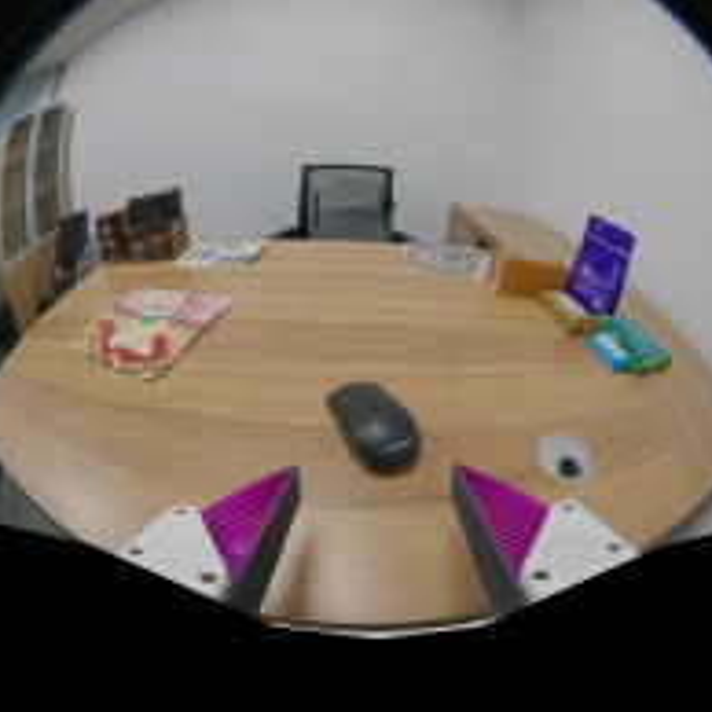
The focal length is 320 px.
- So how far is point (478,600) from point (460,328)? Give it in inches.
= 14.4
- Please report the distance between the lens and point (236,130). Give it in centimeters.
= 140.4
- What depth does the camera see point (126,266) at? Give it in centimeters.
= 63.7
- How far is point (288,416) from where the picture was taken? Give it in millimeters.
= 310
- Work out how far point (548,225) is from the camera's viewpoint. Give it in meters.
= 1.234
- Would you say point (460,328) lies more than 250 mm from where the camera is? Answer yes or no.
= Yes
